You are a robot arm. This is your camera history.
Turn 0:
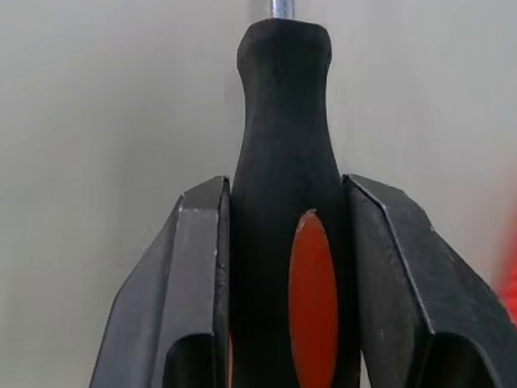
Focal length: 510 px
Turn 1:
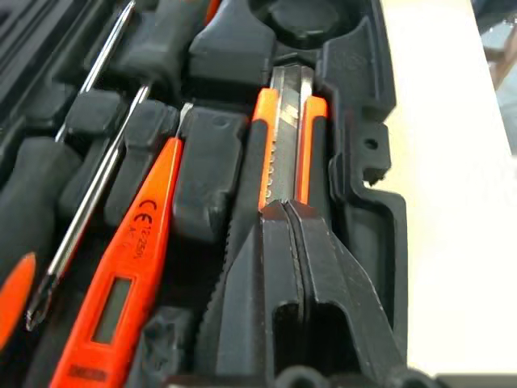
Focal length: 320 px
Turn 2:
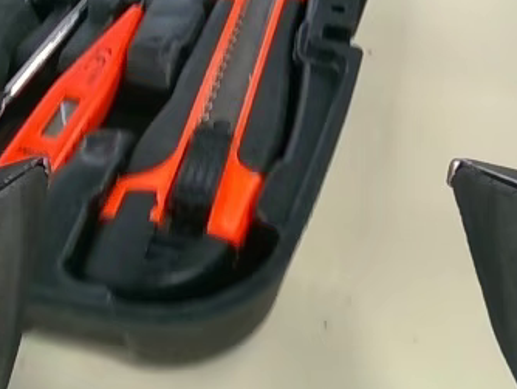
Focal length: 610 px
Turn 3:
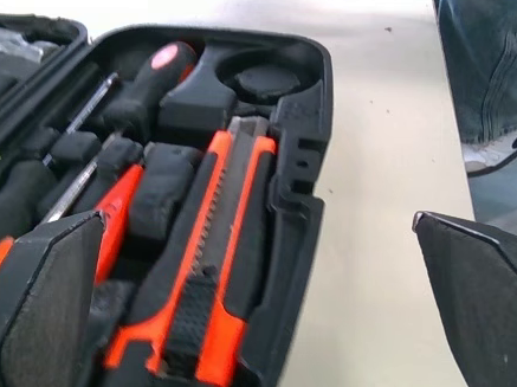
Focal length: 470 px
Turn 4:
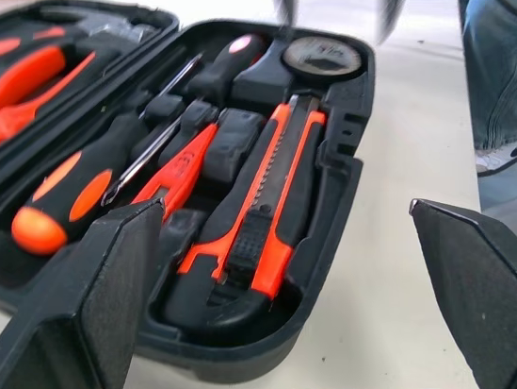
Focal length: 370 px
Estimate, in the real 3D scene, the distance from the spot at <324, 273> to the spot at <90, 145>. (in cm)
12.7 centimeters
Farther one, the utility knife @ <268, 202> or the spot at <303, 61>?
The spot at <303, 61>
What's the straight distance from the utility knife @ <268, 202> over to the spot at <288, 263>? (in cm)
3.3 centimeters
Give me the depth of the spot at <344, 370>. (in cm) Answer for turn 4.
12.8 centimeters
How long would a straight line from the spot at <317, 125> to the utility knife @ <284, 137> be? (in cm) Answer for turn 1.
1.4 centimeters
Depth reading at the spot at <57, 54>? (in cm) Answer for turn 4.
24.1 centimeters
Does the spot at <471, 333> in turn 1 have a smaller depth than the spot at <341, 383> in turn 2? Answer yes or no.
Yes
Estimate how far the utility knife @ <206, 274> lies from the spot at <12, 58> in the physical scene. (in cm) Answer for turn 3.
19.8 centimeters
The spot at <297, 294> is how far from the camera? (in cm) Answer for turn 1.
5.8 centimeters
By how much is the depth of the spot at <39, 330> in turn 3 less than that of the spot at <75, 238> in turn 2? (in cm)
8.1 centimeters
